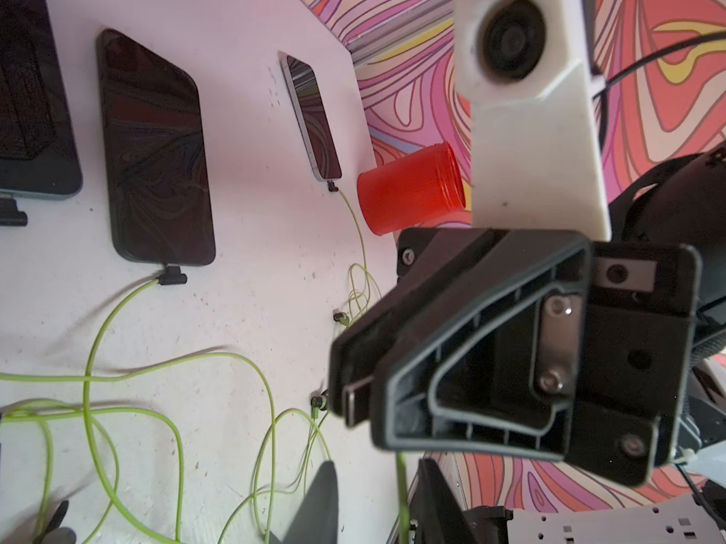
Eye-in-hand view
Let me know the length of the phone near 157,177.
0.151 m

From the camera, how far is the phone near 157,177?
0.247 m

